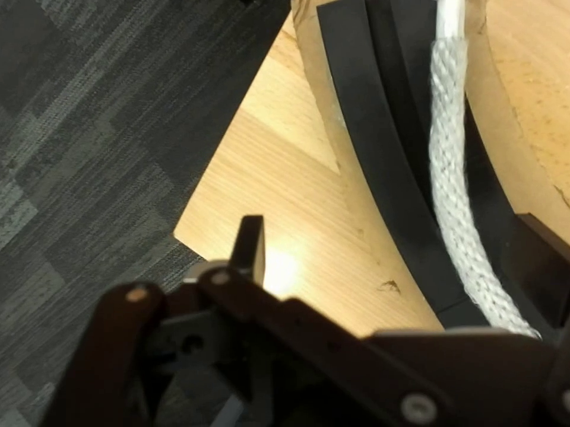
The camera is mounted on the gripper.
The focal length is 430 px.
Is the distance from the camera to the spot at pixel x=230, y=72 greater than the distance to the spot at pixel x=354, y=105?
Yes.
What is the distance between the camera and the spot at pixel x=301, y=165? (Unit: inches) No need to be exact. Leave out the unit.
13
Need the farther of the spot at pixel x=104, y=24 and the skate at x=385, y=165 from the camera.
spot at pixel x=104, y=24
